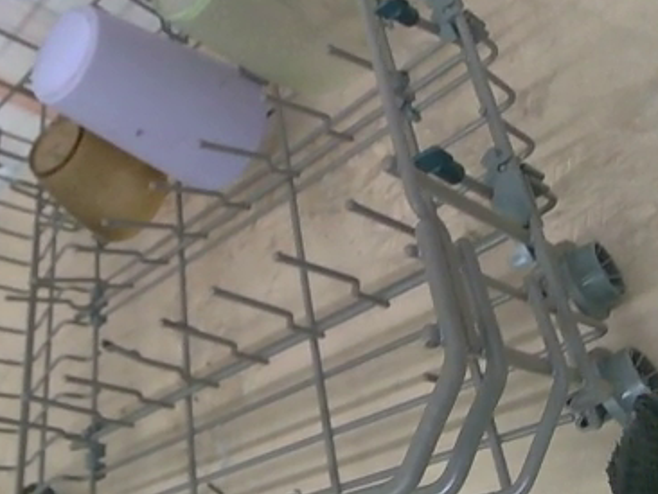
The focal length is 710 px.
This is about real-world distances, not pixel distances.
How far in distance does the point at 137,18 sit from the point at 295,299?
398mm

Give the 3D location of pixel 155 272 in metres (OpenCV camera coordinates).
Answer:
(-0.140, 0.020, 0.566)

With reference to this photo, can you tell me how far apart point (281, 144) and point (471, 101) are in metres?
0.135

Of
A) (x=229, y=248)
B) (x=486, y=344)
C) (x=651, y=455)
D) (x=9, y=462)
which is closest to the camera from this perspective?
(x=651, y=455)

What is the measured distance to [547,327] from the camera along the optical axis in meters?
0.232

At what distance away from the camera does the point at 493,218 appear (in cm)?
25.0

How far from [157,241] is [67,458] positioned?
0.636ft

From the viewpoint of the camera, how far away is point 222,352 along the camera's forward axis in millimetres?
488

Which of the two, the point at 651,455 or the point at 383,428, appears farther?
the point at 383,428

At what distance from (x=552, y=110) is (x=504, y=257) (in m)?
0.080

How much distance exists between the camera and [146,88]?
1.276 ft

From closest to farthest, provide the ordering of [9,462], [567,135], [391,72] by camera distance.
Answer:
1. [391,72]
2. [567,135]
3. [9,462]

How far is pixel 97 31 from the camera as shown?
1.206 feet

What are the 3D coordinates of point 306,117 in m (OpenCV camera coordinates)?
(-0.016, -0.090, 0.488)

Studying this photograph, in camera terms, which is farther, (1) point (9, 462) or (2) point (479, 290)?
(1) point (9, 462)

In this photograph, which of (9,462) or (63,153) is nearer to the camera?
(63,153)

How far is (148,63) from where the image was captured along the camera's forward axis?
0.388m

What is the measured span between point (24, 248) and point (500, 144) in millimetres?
641

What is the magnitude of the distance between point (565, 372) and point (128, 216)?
344 mm

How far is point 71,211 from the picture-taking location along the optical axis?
489mm

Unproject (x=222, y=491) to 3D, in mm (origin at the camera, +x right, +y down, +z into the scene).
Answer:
(-67, 152, 451)

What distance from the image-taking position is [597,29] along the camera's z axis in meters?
0.357

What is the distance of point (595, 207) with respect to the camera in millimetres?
335
